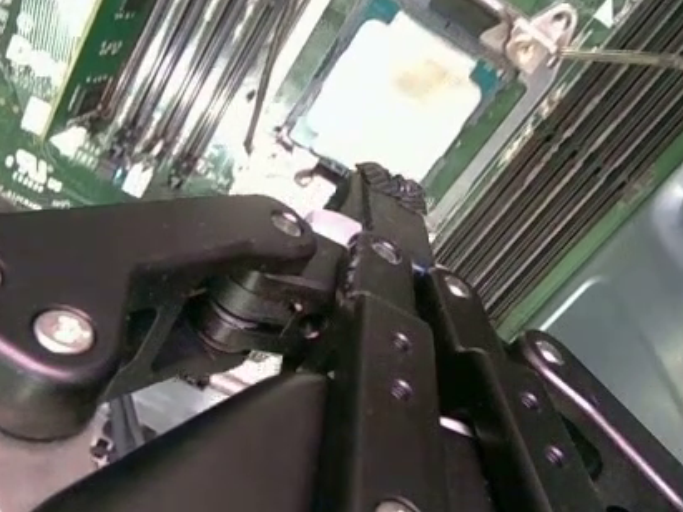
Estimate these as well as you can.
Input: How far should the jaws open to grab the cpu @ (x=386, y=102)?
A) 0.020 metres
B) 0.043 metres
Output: B) 0.043 metres
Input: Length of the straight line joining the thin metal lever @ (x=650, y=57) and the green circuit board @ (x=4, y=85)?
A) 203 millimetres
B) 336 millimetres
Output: A) 203 millimetres
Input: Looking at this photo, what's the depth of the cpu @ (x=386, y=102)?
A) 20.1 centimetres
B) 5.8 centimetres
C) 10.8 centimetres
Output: A) 20.1 centimetres
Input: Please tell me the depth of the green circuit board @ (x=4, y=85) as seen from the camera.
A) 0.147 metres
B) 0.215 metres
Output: B) 0.215 metres
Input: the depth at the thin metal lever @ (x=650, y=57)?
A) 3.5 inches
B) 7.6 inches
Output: B) 7.6 inches
